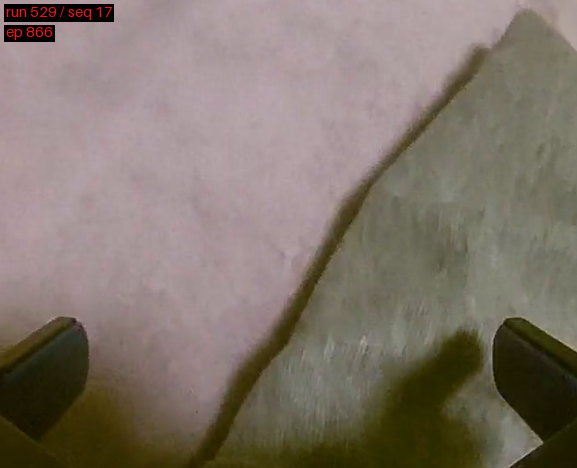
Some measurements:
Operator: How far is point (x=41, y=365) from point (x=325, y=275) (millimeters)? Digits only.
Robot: 124
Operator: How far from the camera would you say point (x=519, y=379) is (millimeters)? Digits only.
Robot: 133
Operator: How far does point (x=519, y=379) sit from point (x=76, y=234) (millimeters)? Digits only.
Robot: 129
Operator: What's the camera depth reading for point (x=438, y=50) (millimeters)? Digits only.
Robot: 314
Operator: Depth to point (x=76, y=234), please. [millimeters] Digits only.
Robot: 192
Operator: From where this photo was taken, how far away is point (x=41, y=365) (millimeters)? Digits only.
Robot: 118
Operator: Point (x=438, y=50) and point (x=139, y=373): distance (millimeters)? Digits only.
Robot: 215
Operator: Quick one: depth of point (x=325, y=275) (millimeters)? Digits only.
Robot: 227
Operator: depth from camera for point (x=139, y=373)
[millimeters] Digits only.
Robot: 186
